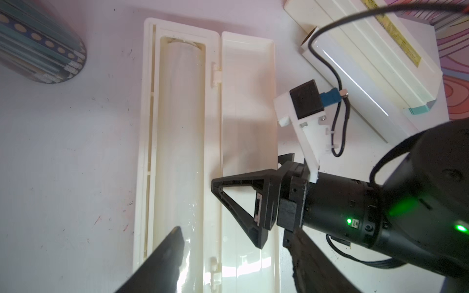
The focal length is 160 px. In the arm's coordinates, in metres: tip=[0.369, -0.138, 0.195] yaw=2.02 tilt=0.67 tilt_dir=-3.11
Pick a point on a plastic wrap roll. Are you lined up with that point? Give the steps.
Plastic wrap roll: at (179, 141)
Going straight down, the gripper lands at: (207, 200)
Offset right in the image: about -0.035 m
Offset up in the image: about 0.067 m
Image right, in the arm's axes = (cos(yaw), sin(yaw)) = (cos(2.02), sin(2.02)) = (-0.434, 0.901)
Image up, in the arm's axes = (-sin(yaw), cos(yaw)) = (-0.901, -0.434)
Move = offset right * image right + offset up * image up = -0.035 * (-0.434, 0.901) + 0.067 * (-0.901, -0.434) = (-0.045, -0.061) m
New position = tip + move = (0.369, -0.138) + (-0.045, -0.061) = (0.324, -0.199) m
Length of the move = sqrt((-0.045)^2 + (-0.061)^2) = 0.076 m
Lined up (within 0.02 m)? 0.076 >= 0.02, so no
